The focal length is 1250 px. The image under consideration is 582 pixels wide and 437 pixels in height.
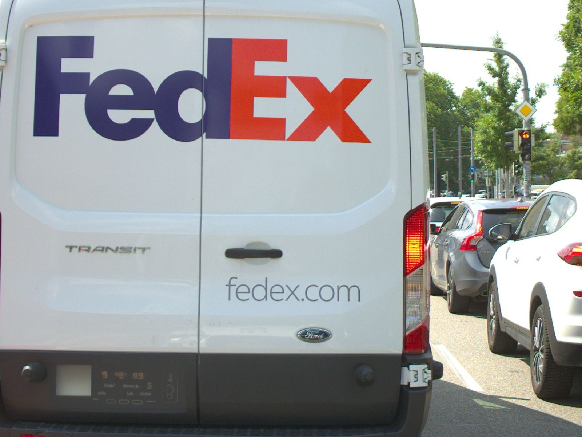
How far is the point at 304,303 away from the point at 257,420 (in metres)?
0.51

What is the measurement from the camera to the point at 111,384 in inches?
205

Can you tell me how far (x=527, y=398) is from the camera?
31.0ft

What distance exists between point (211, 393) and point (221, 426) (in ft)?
0.45

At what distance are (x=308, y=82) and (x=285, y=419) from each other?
138 cm

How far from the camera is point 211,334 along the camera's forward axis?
514cm

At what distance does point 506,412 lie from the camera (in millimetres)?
8823

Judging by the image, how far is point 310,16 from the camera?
5.26 meters

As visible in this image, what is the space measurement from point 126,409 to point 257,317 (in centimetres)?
66

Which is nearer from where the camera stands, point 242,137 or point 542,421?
point 242,137

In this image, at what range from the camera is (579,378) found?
354 inches

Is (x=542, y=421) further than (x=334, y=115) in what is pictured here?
Yes

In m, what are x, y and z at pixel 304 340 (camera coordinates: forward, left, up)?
(5.11, -0.05, -0.50)

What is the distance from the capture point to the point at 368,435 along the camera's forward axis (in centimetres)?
506

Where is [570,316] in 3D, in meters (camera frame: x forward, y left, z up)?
(8.71, -1.96, -0.68)

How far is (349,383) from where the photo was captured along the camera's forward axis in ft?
16.8

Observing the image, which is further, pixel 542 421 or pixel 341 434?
pixel 542 421

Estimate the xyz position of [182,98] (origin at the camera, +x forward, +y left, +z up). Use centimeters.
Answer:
(521, 46, 50)

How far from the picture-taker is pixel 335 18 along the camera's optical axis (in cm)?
524

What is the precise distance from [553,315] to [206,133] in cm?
438

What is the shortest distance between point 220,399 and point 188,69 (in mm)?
1366
